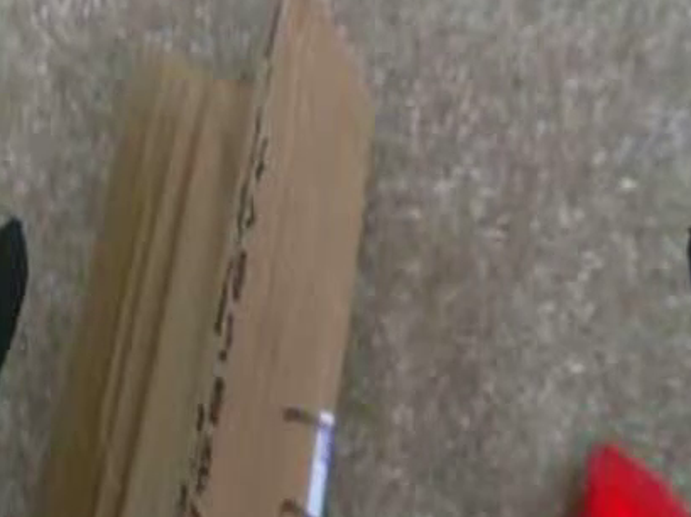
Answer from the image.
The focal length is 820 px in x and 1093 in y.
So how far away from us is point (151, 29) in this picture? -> 23.2cm
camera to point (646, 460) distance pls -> 20.7cm
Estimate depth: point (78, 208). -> 21.9cm
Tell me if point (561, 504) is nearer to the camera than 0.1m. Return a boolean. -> False
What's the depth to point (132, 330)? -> 20.3cm
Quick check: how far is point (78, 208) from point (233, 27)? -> 5.8cm
